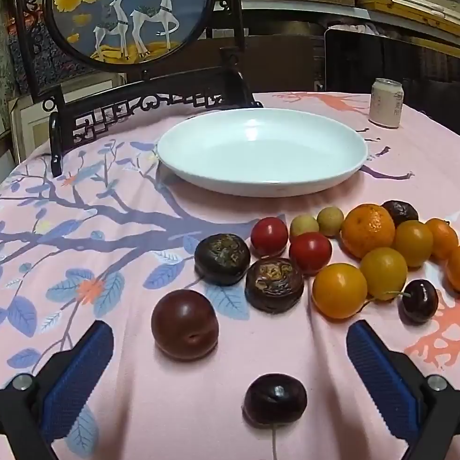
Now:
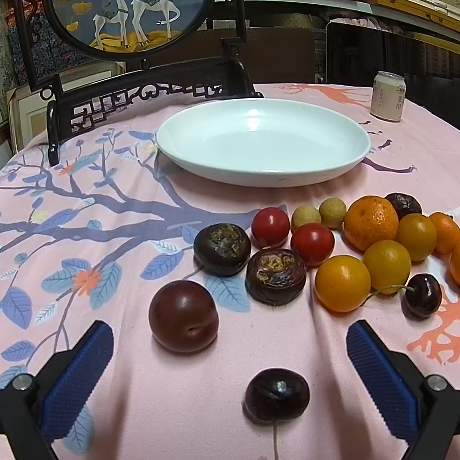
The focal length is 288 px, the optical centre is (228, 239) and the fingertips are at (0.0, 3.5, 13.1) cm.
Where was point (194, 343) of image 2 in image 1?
[195, 350]
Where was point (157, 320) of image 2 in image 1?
[159, 328]
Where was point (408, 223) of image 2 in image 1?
[404, 230]
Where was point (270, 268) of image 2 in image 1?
[268, 276]
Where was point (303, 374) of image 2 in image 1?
[301, 379]
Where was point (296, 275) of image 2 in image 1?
[293, 283]
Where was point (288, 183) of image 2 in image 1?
[287, 192]
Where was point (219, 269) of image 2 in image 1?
[219, 278]
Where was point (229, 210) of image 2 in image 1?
[229, 220]
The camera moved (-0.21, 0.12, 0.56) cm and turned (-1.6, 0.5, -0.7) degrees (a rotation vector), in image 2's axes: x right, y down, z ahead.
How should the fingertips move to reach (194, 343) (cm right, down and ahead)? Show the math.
In image 1: (195, 350)
Lens distortion: small
Corrected for the turn = (195, 350) rotated by (1.6, -0.5, 0.7) degrees = (192, 341)
Parallax in x = 192 - 194 = -2 px, too small to triangulate
Estimated depth ≈ 14.7 cm
Right of the camera ≈ -1.8 cm
Down from the camera ≈ 5.6 cm
From the fingertips = (right, down, depth) - fingertips = (-1.8, 5.6, 14.7) - (0.0, 3.5, 13.1) = (-1.8, 2.1, 1.6) cm
Would the fingertips close on that exact spot? no
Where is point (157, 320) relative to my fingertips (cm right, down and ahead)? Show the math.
In image 1: (159, 328)
Lens distortion: small
Corrected for the turn = (159, 328) rotated by (1.6, -0.5, 0.7) degrees = (156, 319)
Parallax in x = 156 - 157 = -1 px, too small to triangulate
Estimated depth ≈ 14.4 cm
Right of the camera ≈ -3.8 cm
Down from the camera ≈ 4.2 cm
From the fingertips = (right, down, depth) - fingertips = (-3.8, 4.2, 14.4) - (0.0, 3.5, 13.1) = (-3.8, 0.7, 1.3) cm
Would the fingertips close on that exact spot? maybe
